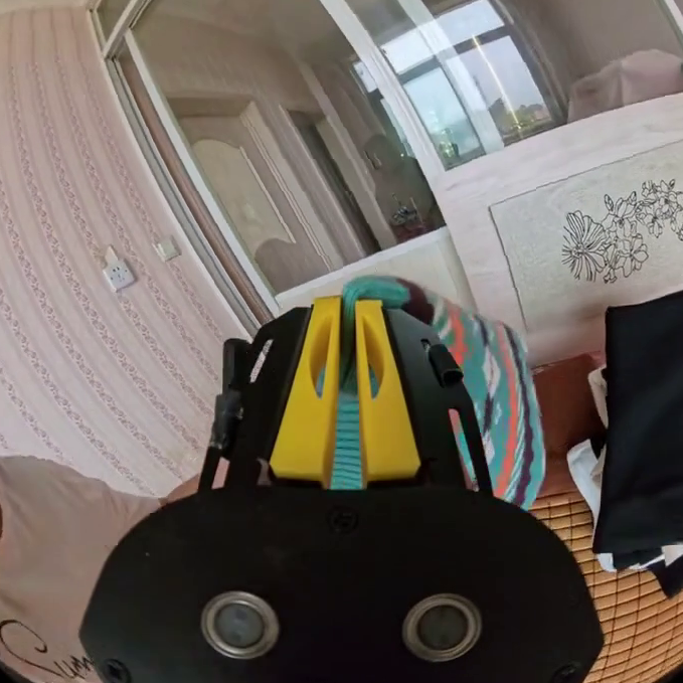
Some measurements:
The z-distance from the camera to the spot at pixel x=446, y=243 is 78.4 cm.
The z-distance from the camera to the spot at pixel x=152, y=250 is 131.1 cm.
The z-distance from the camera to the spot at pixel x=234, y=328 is 178.0 cm.
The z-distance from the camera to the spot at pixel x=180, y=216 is 139.2 cm.
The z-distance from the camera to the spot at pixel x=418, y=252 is 85.1 cm.
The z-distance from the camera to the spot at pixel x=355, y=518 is 5.0 cm.
